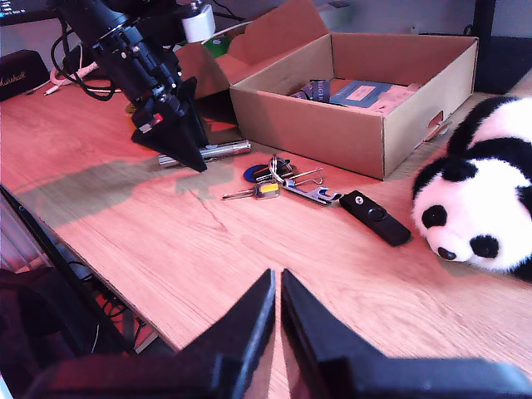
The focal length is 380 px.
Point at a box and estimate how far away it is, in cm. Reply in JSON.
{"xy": [270, 115], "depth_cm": 42.1}
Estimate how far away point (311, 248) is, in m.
0.312
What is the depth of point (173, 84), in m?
0.387
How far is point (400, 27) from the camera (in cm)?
68.2
